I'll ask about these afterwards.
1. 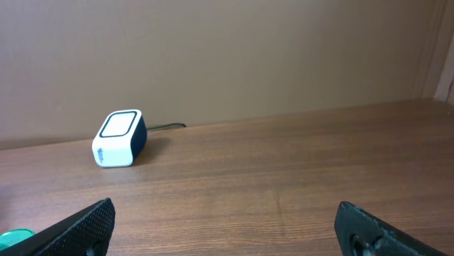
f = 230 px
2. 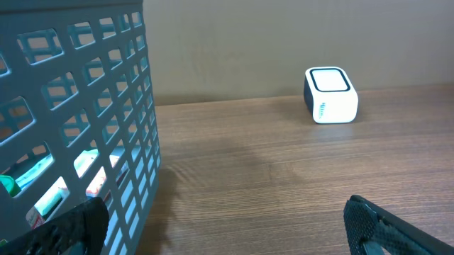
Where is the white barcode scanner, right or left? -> right
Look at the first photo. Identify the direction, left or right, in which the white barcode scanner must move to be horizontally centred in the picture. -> right
